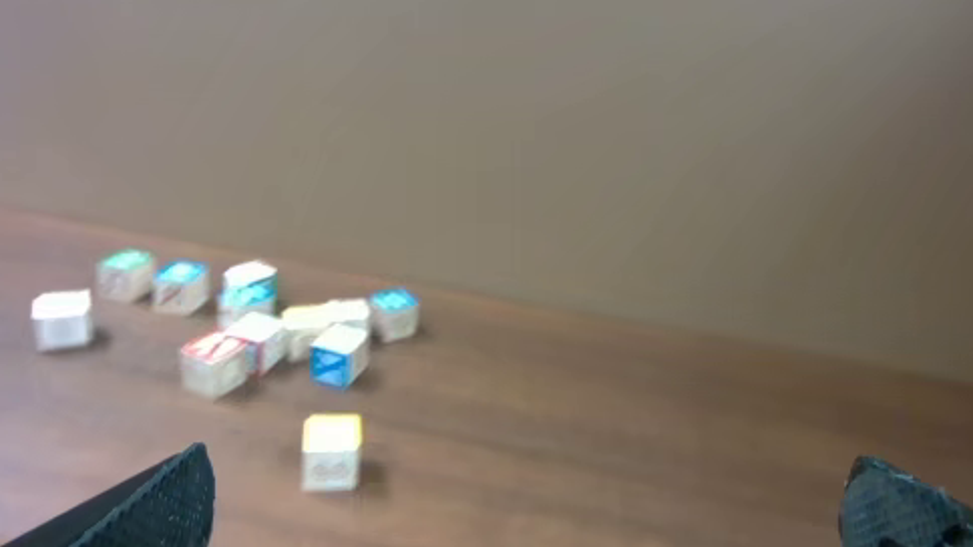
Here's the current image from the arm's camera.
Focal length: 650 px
Along the tool axis, the tree cube at [340, 348] sits beyond the tool tip by 32 centimeters.
The lateral shift required before the jaws line up with the tree cube at [340, 348] is 14 centimeters left.
Centering the tool tip on the white picture cube at [330, 429] calls for a sideways translation of 12 centimeters left.
Along the gripper's pointing direction, the white picture cube at [330, 429] lies ahead of the fingertips by 23 centimeters.
